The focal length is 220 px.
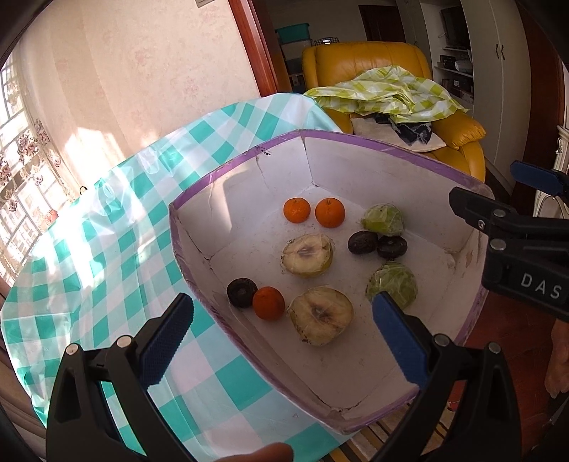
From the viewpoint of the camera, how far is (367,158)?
0.890 ft

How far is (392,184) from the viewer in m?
0.261

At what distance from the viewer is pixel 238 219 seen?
0.345 meters

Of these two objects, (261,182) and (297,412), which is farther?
(261,182)

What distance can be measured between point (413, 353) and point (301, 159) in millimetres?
350

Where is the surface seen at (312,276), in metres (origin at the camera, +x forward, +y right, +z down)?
(0.244, 0.032, 0.048)

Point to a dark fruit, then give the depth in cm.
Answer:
[242, 292], 25.2 cm

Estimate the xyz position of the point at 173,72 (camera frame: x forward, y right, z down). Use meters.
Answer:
(0.616, -0.442, -0.646)

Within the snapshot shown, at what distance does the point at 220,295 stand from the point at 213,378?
3.98 inches

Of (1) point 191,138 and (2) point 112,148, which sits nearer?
(1) point 191,138

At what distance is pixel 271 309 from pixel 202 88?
0.838m

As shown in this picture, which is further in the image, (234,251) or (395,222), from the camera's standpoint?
(234,251)

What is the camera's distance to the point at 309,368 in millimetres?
192

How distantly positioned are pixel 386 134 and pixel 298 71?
3.319m

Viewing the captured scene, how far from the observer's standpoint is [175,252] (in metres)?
0.186

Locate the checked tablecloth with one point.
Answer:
[89,266]

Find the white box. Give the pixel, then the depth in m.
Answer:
(356, 170), 0.301 m

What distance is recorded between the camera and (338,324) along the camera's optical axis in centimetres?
19.2

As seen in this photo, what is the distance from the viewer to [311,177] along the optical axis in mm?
394

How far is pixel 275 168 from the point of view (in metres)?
0.352
